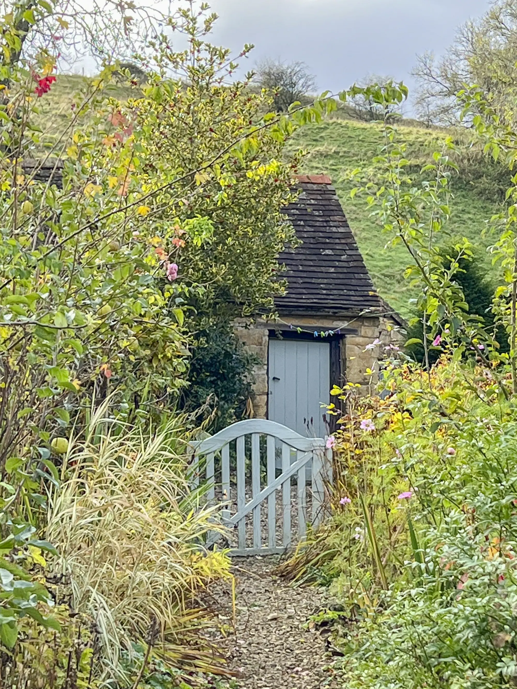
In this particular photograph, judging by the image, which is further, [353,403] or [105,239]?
[353,403]

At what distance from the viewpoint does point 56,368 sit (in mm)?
1627

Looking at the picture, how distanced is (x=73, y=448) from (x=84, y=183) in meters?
2.03

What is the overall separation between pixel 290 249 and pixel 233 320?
260 centimetres

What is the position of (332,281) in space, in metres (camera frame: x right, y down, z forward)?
(1.16, -0.99, 11.37)

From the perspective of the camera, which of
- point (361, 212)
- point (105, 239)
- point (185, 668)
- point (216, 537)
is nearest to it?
point (105, 239)

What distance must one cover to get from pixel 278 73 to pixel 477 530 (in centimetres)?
3533

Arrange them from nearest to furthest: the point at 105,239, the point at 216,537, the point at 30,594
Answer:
the point at 30,594, the point at 105,239, the point at 216,537

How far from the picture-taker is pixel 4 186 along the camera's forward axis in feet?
9.48

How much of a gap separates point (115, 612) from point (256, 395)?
729cm

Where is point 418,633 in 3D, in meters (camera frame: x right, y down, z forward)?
(0.55, 1.00, 2.47)

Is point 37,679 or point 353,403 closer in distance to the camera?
point 37,679

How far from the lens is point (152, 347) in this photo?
5352mm

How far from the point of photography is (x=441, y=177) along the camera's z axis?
138 inches

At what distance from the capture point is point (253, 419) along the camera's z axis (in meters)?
5.86

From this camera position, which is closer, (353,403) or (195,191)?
(195,191)

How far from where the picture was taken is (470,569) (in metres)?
2.34

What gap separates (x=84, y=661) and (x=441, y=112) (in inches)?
1060

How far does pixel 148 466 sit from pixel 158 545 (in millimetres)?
747

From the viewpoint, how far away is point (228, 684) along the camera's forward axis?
3.43 meters

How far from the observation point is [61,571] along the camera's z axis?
307 centimetres

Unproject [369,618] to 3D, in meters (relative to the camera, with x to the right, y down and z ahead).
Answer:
(0.57, 1.40, 3.67)

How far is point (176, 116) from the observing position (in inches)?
333
